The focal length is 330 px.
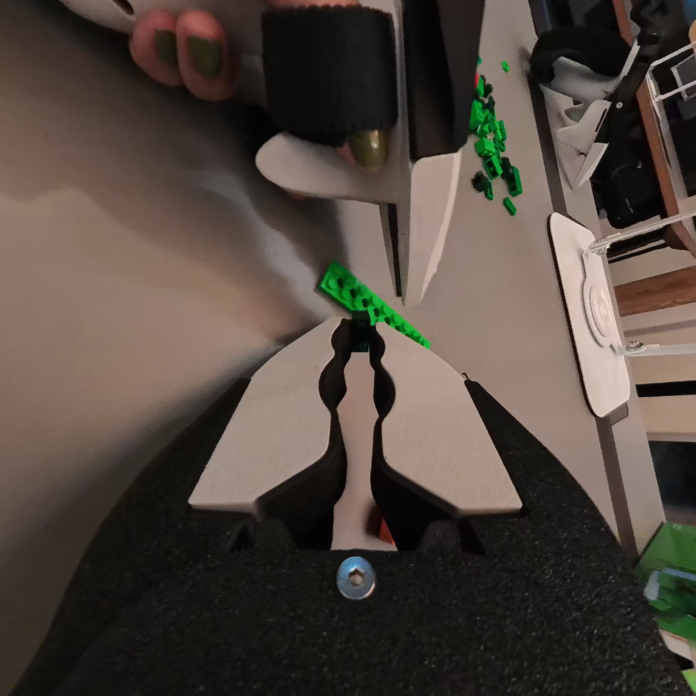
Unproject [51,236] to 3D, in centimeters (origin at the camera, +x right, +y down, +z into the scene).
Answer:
(-8.4, -3.2, 9.7)

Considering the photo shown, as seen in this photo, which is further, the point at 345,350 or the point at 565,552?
the point at 345,350

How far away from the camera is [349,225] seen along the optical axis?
169 mm

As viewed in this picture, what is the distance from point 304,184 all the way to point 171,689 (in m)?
0.115

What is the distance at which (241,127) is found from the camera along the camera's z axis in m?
0.141

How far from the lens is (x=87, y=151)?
0.348ft

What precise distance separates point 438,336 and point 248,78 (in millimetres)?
152

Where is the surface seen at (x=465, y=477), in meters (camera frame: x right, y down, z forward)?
(0.025, 0.027, 0.067)

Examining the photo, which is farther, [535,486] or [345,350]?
[345,350]

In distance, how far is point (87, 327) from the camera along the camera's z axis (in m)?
0.098

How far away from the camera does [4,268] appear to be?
9.0cm

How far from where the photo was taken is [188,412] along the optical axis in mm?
110

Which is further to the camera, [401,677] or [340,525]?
[340,525]

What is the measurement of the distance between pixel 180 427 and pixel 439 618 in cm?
9.2

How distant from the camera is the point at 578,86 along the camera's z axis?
390mm

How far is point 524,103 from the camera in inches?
14.51

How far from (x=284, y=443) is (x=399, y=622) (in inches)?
1.61
